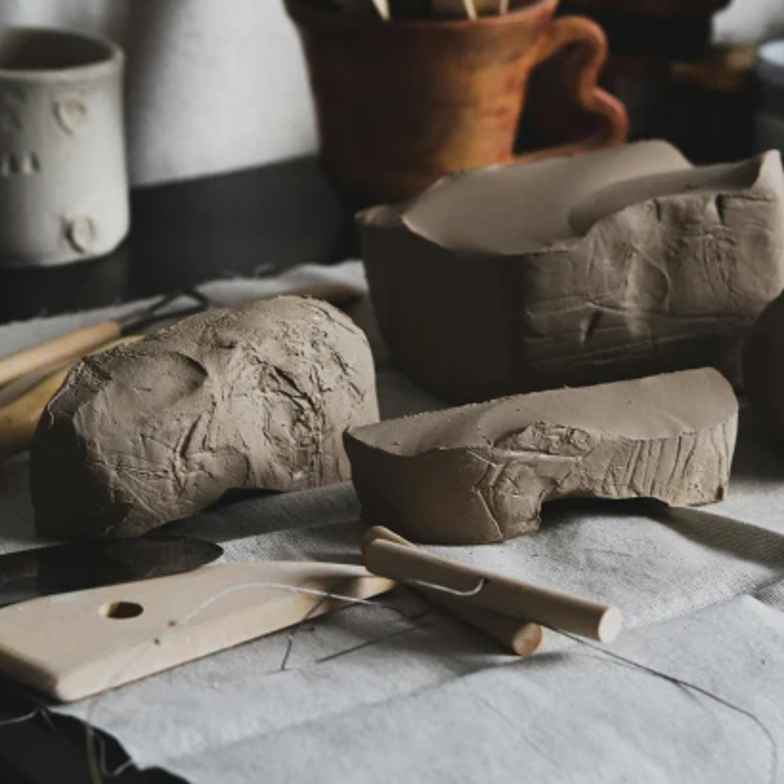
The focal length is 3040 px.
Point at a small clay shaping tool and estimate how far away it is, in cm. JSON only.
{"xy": [152, 622], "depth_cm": 87.3}
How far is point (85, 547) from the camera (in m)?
0.93
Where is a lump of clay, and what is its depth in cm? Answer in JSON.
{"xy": [578, 270], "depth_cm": 103.1}
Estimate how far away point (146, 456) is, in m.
0.94
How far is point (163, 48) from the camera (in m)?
1.29
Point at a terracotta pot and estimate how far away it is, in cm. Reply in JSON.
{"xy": [444, 88], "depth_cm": 119.8}
